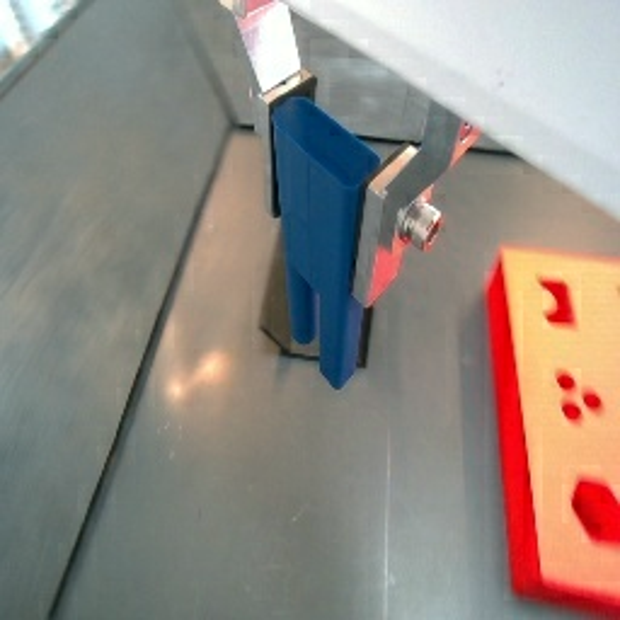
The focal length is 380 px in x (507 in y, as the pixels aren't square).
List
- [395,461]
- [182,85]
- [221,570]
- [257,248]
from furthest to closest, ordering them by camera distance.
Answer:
[182,85] > [257,248] > [395,461] > [221,570]

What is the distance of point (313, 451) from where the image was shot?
342 millimetres

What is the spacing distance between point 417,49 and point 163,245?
406mm

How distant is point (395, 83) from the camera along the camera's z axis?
1.752 feet

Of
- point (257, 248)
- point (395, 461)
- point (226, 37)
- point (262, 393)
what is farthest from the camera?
point (226, 37)

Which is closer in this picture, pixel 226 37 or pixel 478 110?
pixel 478 110

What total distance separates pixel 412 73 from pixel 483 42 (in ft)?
0.048

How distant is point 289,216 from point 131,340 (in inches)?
11.60

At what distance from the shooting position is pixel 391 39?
79 mm

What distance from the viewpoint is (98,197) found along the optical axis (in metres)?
0.398

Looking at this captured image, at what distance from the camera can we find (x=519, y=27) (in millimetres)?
62

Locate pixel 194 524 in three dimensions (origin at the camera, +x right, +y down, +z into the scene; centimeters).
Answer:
(-9.1, 13.4, 31.7)

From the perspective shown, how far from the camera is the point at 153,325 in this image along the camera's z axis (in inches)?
15.81

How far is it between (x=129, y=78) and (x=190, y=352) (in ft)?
0.915

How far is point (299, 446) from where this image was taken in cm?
34.5

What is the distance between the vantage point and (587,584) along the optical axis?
0.795ft

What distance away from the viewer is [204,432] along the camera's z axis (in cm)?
35.5

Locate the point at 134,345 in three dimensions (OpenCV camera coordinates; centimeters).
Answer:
(-17.0, 2.5, 38.1)

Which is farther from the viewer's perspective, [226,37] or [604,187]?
[226,37]

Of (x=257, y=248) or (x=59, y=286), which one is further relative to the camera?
(x=257, y=248)

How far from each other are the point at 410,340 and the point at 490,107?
336 mm

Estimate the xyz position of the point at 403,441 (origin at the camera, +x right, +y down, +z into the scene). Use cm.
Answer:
(9.1, 8.8, 34.3)

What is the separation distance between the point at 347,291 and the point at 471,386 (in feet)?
0.907
